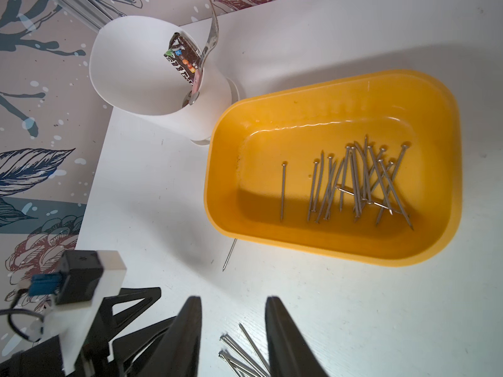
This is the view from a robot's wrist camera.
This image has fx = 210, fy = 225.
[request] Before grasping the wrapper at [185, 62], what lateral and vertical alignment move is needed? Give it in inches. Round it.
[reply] That's 3 in left and 4 in up.
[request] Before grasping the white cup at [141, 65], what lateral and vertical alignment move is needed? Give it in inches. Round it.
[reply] That's 5 in left and 4 in up.
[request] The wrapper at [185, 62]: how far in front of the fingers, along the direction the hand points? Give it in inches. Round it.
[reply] Around 11 in to go.
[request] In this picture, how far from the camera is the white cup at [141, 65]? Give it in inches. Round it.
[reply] Maybe 12 in.
